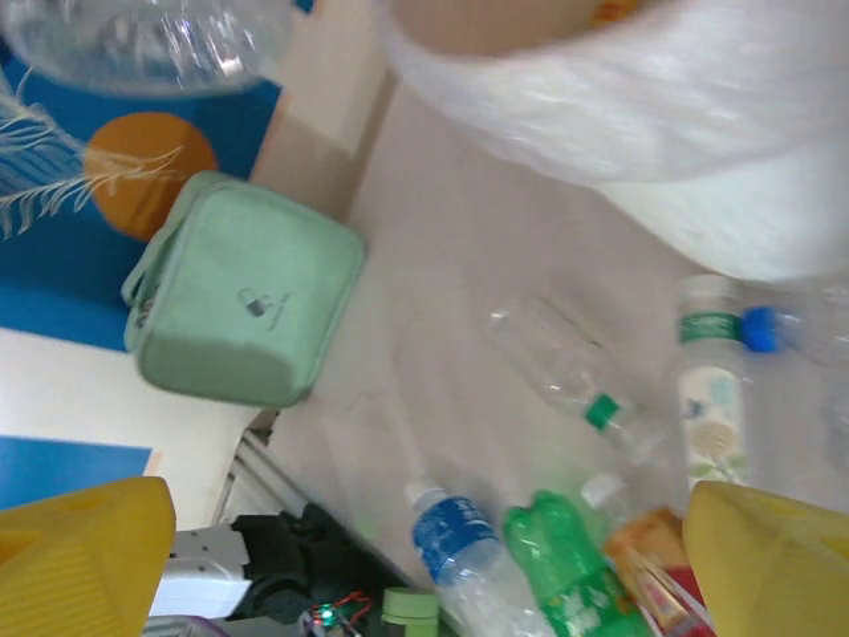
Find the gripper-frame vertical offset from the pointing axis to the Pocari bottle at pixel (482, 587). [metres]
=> For the arm to point straight at the Pocari bottle at pixel (482, 587), its up/down shift in the tool frame is 0.290 metres down.
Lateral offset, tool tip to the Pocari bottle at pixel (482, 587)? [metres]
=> 0.043 metres right, approximately.
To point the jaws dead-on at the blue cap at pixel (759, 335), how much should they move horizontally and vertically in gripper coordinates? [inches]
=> The sideways and vertical offset from the gripper's axis to the blue cap at pixel (759, 335) is 8.3 inches right and 3.3 inches down.
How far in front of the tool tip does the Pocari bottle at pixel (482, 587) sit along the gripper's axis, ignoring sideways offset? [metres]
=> About 0.194 metres.
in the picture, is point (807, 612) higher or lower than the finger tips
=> Point (807, 612) is lower in the picture.
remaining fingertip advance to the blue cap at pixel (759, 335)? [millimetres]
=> The blue cap at pixel (759, 335) is 220 millimetres ahead.
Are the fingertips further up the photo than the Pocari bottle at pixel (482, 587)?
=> Yes.
